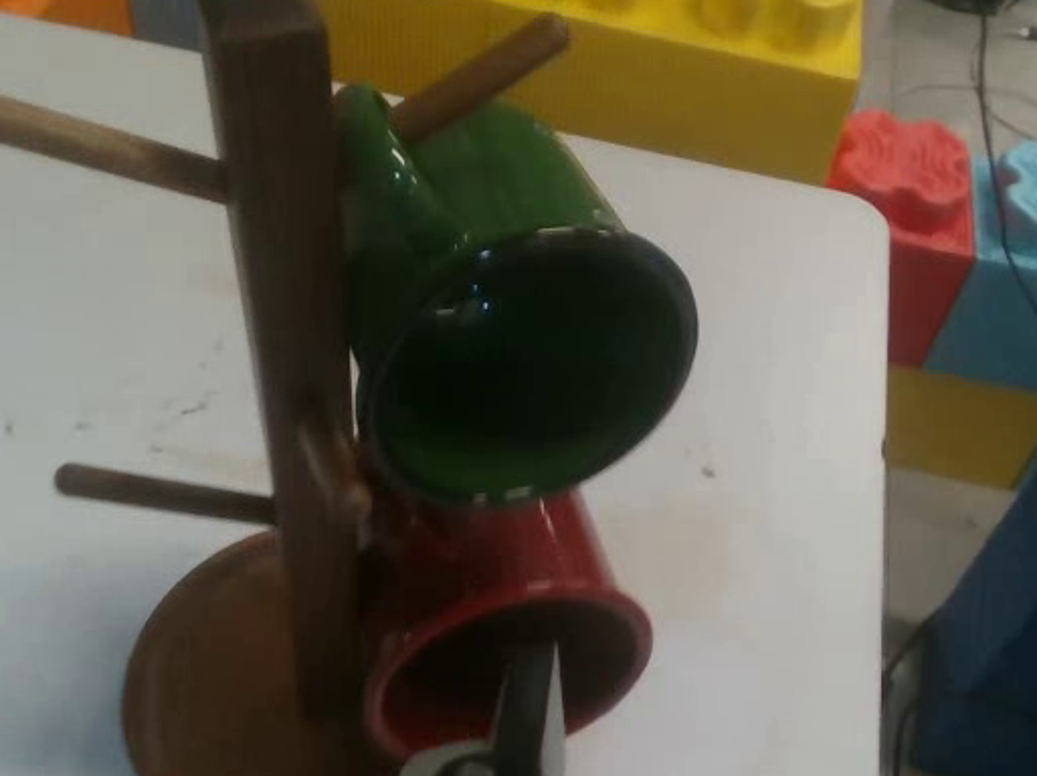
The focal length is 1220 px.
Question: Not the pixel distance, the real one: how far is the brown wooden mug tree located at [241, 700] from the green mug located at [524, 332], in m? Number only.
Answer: 0.195

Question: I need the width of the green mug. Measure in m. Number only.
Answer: 0.080

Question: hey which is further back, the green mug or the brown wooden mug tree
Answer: brown wooden mug tree

